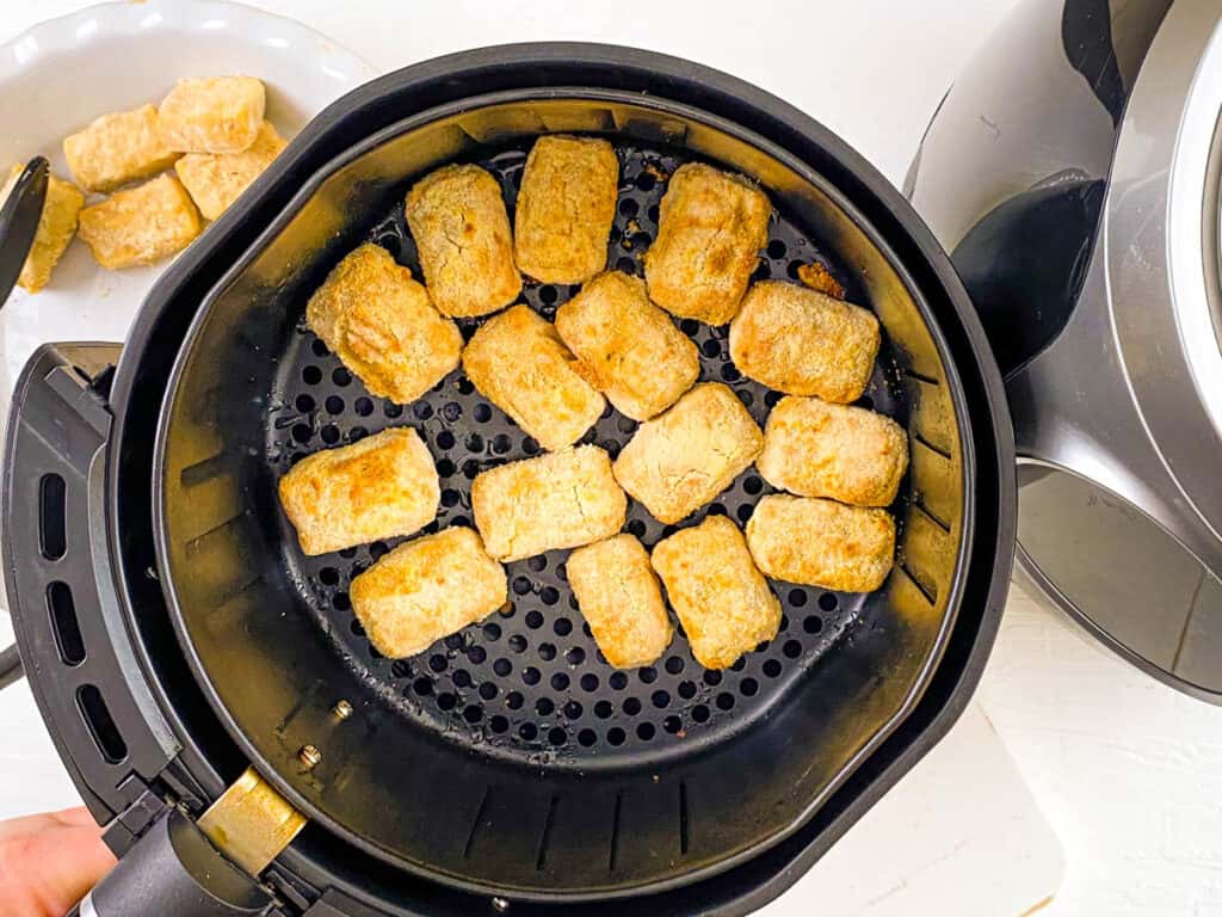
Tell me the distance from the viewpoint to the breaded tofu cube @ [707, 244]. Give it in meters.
0.459 meters
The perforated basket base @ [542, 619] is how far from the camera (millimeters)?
494 millimeters
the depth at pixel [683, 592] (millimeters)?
476 millimeters
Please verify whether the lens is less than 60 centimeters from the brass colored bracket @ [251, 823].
Yes
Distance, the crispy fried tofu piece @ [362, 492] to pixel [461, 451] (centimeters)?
3.8 centimeters
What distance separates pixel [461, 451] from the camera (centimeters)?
49.1 centimeters
